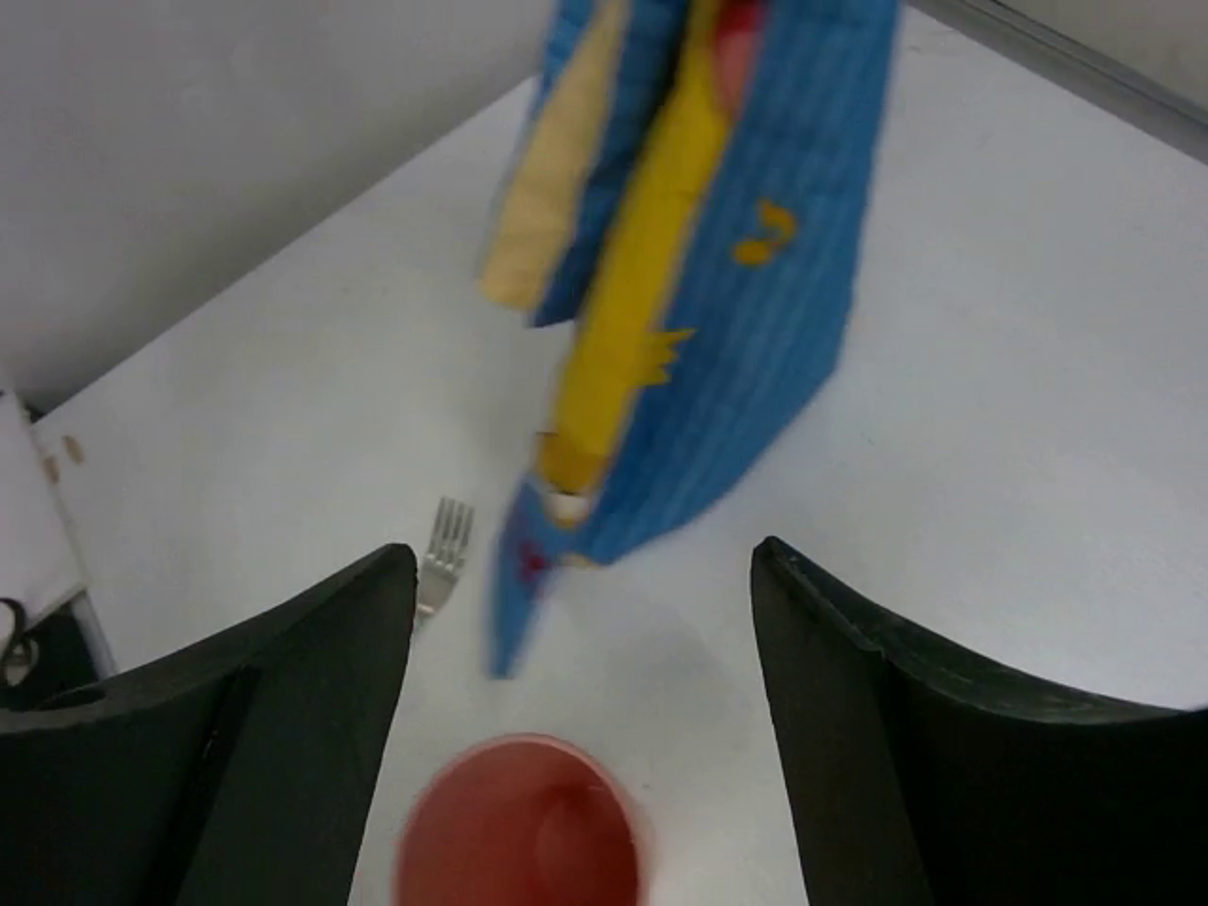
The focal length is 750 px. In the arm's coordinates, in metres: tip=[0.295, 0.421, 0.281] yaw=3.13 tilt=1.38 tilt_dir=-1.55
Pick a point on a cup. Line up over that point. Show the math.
Cup: at (521, 822)
Where the gripper would land: (690, 738)
Offset right in the image: about -0.071 m
Offset up in the image: about -0.039 m
Image right, in the arm's axes = (cos(yaw), sin(yaw)) = (cos(3.13), sin(3.13)) = (-1.000, 0.012)
Image up, in the arm's axes = (-sin(yaw), cos(yaw)) = (-0.012, -1.000)
Move = offset right * image right + offset up * image up = -0.071 * (-1.000, 0.012) + (-0.039) * (-0.012, -1.000) = (0.071, 0.038) m
New position = tip + move = (0.295, 0.421) + (0.071, 0.038) = (0.366, 0.459) m
Length of the move = sqrt(0.071^2 + 0.038^2) = 0.081 m
Lined up before the move (within 0.02 m)? 0.081 >= 0.02, so no
